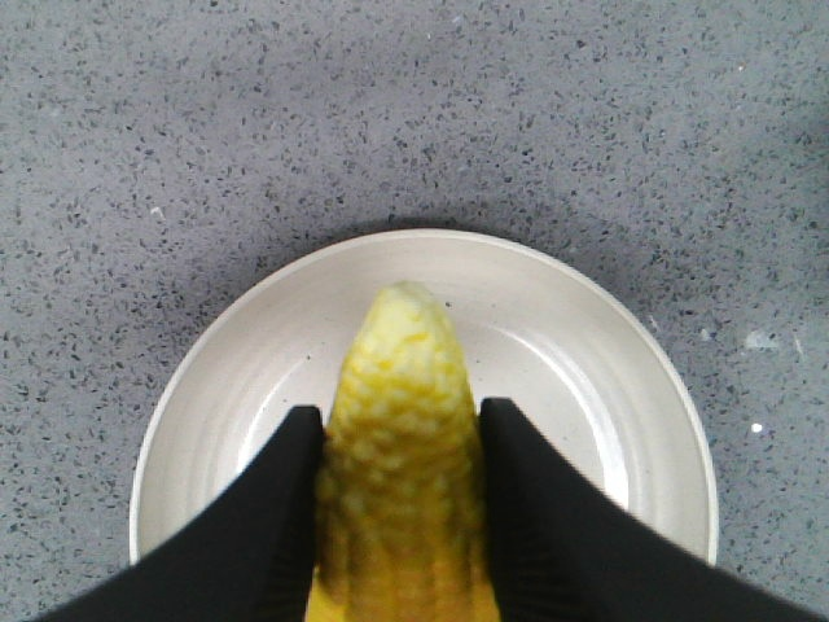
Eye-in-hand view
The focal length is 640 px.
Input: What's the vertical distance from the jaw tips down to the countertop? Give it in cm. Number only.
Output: 12.8
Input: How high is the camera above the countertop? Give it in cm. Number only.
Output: 24.9
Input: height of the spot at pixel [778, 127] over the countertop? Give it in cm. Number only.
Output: 0.0
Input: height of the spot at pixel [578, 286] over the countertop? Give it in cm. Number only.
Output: 2.8
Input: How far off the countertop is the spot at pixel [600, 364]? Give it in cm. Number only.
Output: 1.6
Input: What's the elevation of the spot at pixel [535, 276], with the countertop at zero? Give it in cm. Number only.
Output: 2.5
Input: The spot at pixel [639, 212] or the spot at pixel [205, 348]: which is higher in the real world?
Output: spot at pixel [205, 348]
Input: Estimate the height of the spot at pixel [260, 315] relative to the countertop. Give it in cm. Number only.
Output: 2.6
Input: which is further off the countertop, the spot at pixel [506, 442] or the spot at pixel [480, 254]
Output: spot at pixel [506, 442]
